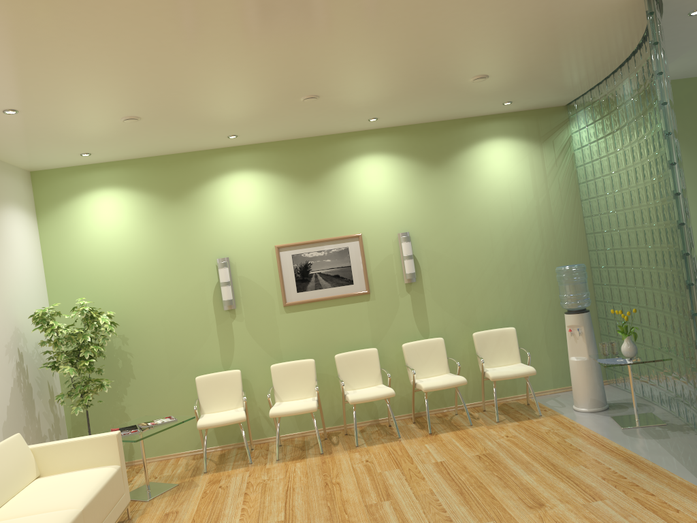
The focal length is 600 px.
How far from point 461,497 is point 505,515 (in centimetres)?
47

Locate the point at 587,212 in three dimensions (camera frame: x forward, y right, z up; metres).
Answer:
(7.04, 2.79, 0.57)

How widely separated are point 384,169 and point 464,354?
234 centimetres

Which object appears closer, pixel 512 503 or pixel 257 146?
pixel 512 503

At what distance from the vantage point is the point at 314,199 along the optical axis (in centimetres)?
688

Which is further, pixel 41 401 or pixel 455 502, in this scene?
pixel 41 401

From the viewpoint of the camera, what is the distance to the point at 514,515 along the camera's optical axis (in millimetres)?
4103

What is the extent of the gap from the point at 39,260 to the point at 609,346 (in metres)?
5.98

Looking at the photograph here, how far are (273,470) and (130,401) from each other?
195 cm

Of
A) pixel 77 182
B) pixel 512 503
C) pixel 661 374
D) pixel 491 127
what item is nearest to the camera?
pixel 512 503

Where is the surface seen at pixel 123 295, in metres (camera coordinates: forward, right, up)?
(6.67, -2.48, -0.37)

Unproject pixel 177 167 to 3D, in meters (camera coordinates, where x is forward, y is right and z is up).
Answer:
(6.74, -1.91, 1.05)

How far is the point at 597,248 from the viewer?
693 centimetres

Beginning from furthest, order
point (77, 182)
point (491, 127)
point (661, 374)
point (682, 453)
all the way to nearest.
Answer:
point (491, 127)
point (77, 182)
point (661, 374)
point (682, 453)

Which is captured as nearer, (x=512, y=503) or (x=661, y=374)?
(x=512, y=503)

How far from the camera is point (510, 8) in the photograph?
155 inches

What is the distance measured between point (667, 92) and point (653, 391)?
3391 millimetres

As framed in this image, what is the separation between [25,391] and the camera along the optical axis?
5.76 metres

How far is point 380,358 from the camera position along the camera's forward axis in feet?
22.7

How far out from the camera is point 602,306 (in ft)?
23.0

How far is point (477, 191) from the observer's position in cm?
706

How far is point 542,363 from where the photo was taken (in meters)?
7.10

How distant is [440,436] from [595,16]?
402 centimetres
